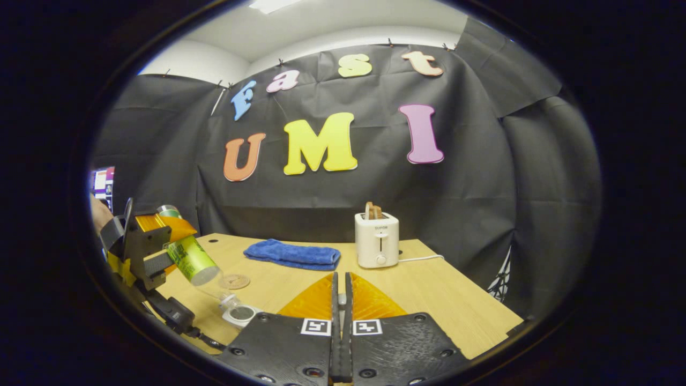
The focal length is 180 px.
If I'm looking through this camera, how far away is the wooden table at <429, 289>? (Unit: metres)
0.313 m
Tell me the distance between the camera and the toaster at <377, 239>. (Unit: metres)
0.467 m
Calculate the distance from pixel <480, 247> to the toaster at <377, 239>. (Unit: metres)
0.559 m
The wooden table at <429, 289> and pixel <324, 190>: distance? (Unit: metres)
0.593 m
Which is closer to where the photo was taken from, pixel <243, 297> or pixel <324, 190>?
pixel <243, 297>
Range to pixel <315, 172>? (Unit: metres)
0.764 m
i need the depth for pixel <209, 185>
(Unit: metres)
0.858 m
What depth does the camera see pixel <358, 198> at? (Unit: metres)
0.713 m
